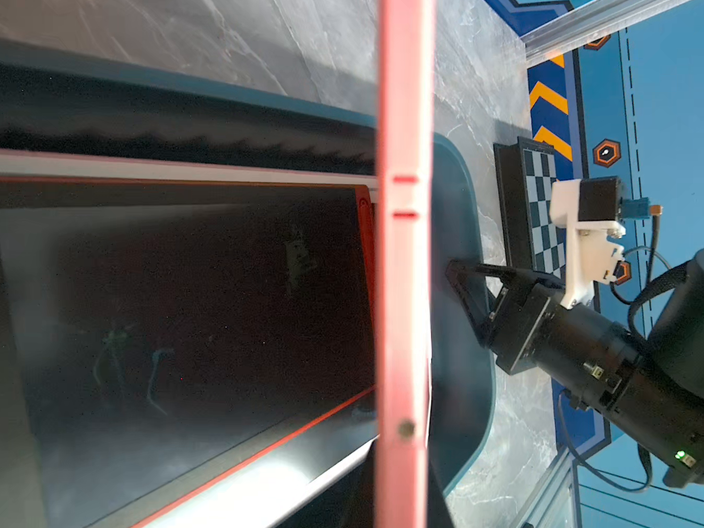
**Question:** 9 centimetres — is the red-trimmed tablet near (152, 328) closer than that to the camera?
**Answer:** Nope.

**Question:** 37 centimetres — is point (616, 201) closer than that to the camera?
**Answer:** Yep.

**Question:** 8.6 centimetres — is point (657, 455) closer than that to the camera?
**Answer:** Nope.

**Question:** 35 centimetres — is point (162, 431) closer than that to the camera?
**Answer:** Yep.

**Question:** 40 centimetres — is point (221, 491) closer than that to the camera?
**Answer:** Yep.

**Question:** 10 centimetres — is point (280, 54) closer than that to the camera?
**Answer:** Nope.

